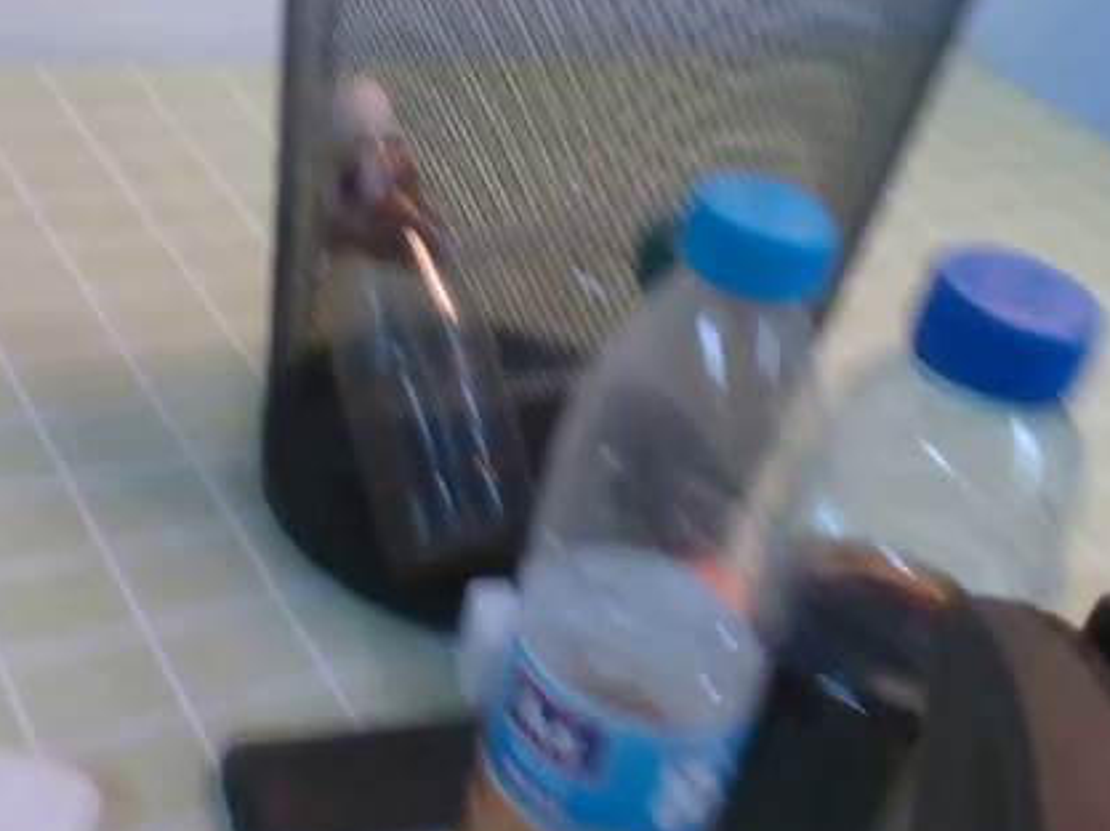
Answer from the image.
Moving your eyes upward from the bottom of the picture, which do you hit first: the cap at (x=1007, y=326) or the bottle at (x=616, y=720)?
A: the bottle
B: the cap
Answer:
A: the bottle
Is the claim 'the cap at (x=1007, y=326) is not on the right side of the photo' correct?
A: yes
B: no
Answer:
B: no
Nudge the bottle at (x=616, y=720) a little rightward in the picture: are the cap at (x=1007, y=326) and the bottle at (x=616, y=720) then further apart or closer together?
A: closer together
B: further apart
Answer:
A: closer together
